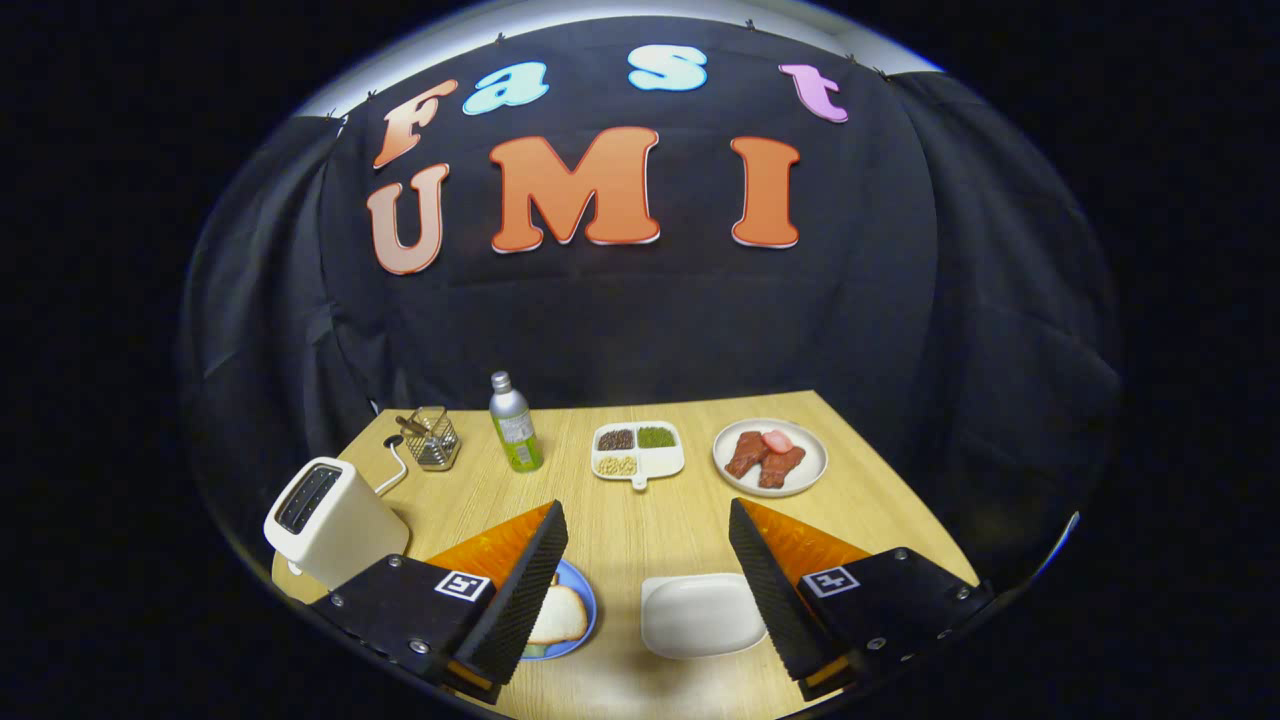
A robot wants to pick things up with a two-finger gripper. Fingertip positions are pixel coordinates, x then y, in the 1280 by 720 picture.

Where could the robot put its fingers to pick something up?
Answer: [[484, 396], [523, 386]]

